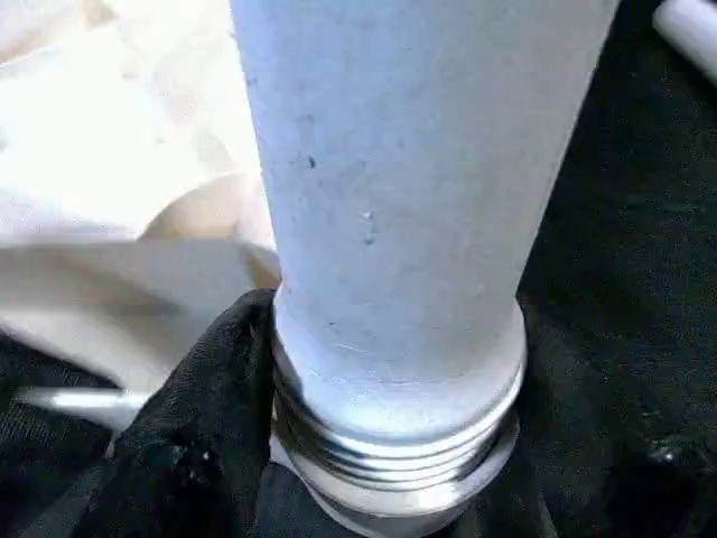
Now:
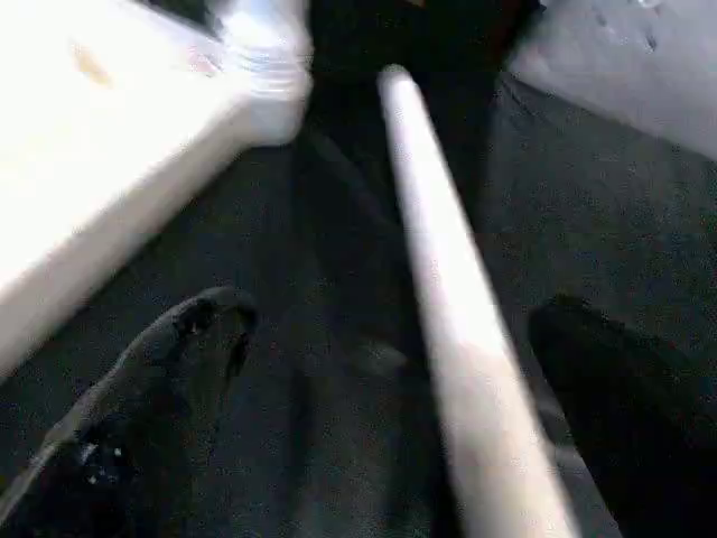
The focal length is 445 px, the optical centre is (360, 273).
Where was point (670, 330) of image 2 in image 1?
out of view
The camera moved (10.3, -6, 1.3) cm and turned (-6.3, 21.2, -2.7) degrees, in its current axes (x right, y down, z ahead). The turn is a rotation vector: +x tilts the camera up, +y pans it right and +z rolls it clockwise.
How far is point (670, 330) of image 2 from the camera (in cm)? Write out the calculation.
Match in image 1: out of view, so can't triangulate
Depth by eye: about 26.4 cm
